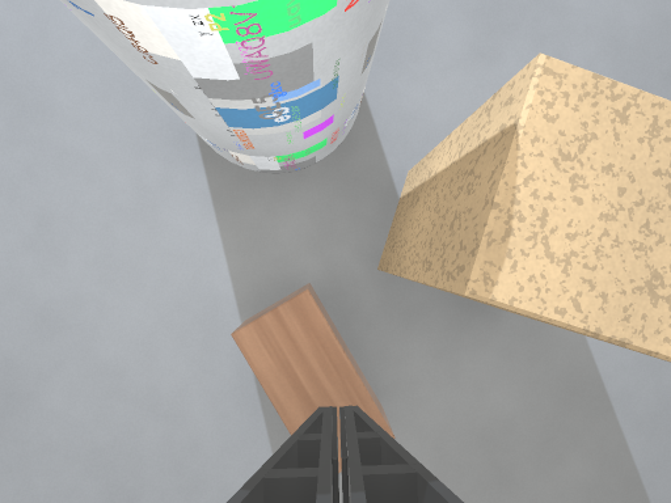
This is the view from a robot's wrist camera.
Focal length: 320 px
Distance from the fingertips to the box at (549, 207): 9 centimeters.
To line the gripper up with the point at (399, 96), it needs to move 3 centimeters right.
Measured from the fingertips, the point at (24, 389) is 13 centimeters away.
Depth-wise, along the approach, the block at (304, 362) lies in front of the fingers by 1 centimeter.
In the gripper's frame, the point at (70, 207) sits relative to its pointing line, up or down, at 7 centimeters up.
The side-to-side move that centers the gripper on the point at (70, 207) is 11 centimeters left.
